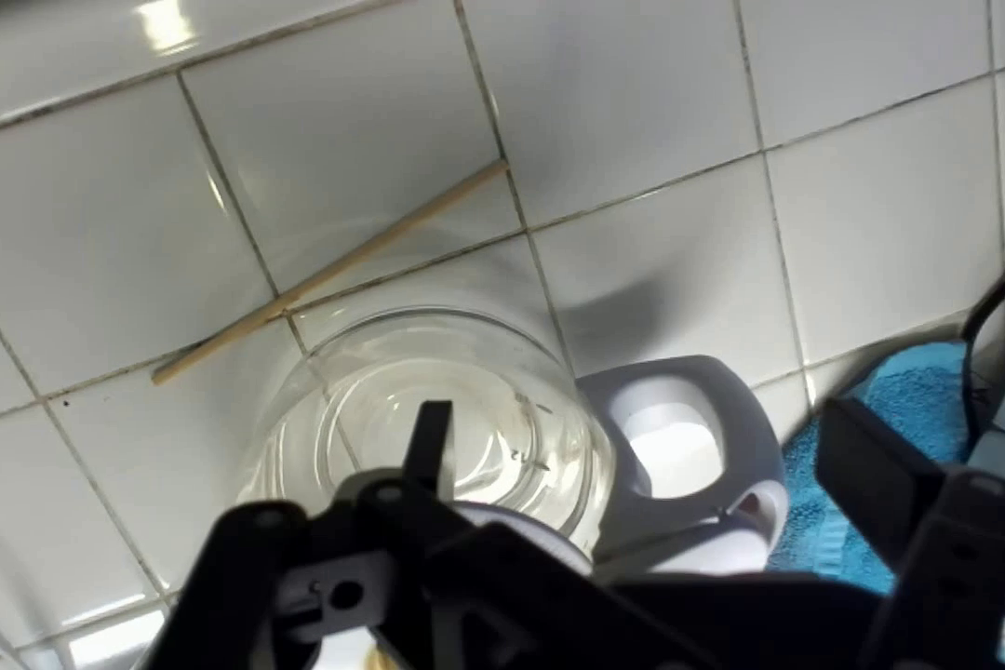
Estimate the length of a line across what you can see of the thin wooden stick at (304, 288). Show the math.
True span ~ 18.2 cm
Edges: (153, 383), (506, 163)
Apparent span = sqrt((506 - 153)**2 + (383 - 163)**2) = 416 px
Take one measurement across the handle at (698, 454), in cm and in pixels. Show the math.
True span ~ 5.3 cm
Edges: (618, 463), (778, 446)
Apparent span = sqrt((778 - 618)**2 + (463 - 446)**2) = 161 px
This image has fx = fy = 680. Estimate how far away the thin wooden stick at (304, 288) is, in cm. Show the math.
Distance = focal length * true span / apparent span = 680 * 18.2 / 416 = 29.8 cm
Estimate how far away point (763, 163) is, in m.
0.307
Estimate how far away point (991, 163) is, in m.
0.322
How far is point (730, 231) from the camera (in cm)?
31.5
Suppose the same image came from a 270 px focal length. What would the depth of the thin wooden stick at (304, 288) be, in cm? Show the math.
Distance = focal length * true span / apparent span = 270 * 18.2 / 416 = 11.8 cm
